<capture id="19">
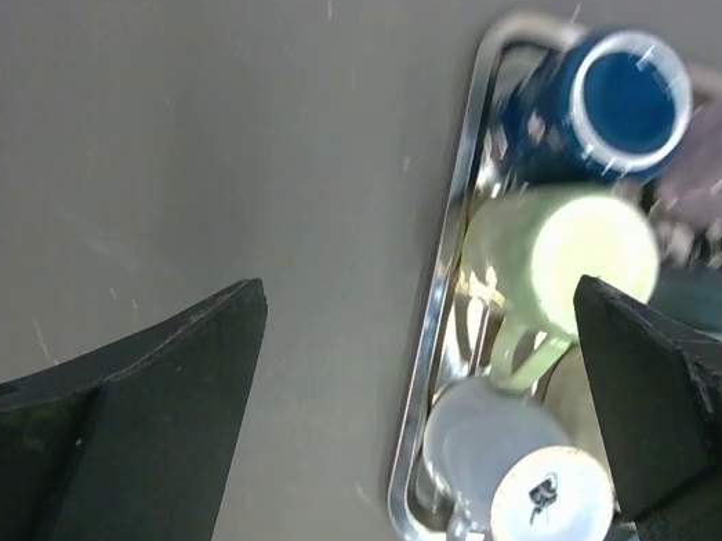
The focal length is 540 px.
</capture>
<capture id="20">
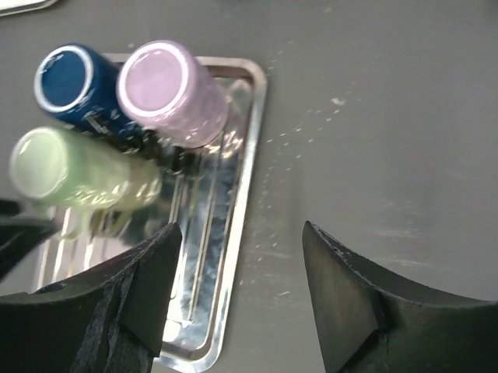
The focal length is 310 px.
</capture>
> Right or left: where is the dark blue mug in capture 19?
right
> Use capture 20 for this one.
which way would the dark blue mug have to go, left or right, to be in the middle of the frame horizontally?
right
